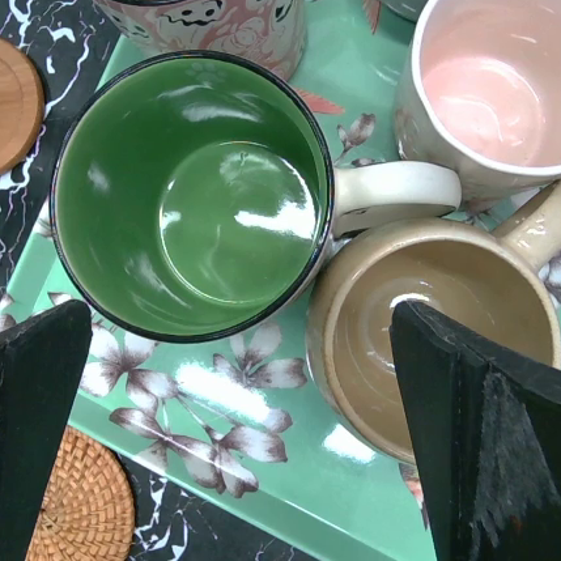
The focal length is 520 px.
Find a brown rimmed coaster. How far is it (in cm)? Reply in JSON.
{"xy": [88, 518], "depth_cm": 28.9}
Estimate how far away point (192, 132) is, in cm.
24.9
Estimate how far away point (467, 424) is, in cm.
9.7
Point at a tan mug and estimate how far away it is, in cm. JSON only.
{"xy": [474, 273], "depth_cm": 21.4}
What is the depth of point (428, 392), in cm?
11.8
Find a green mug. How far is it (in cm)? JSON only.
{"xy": [202, 200], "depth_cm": 27.8}
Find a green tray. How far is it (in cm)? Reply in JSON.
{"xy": [209, 404], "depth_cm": 28.4}
